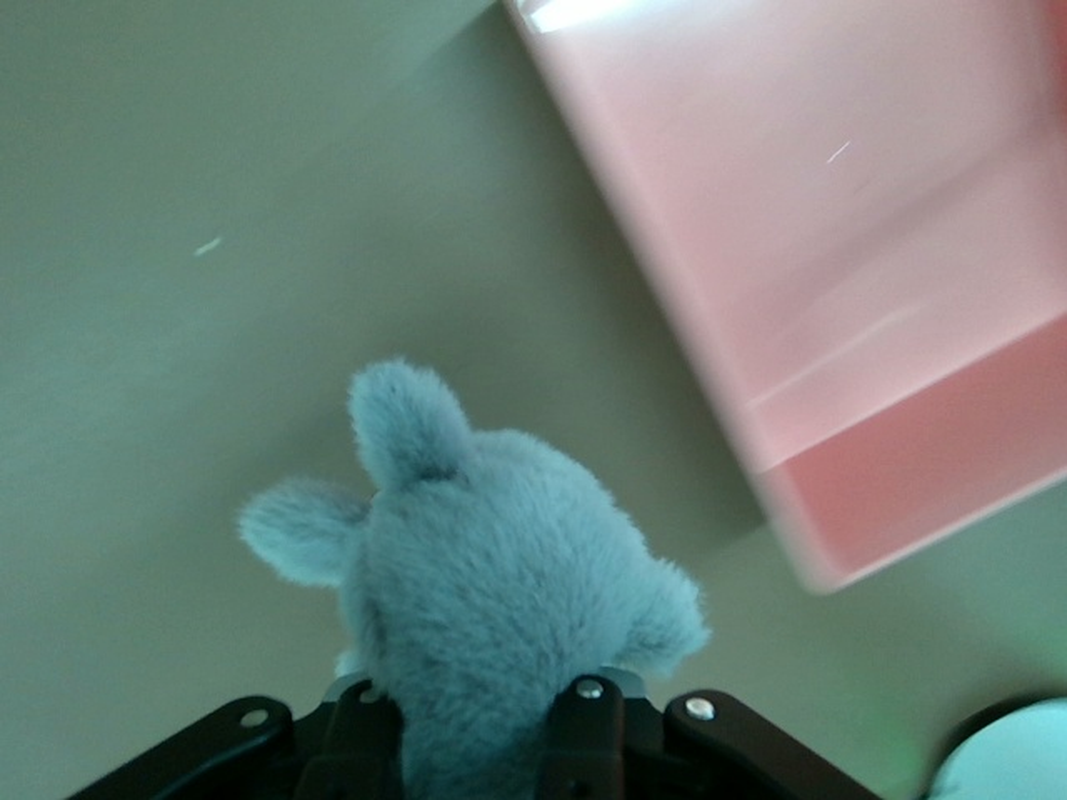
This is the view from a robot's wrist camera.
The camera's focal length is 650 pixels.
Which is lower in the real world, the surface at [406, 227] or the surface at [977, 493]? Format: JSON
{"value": "surface at [406, 227]"}
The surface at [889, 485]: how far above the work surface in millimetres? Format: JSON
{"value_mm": 55}
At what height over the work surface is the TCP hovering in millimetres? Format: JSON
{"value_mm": 211}
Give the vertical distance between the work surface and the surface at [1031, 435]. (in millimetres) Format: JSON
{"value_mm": 68}
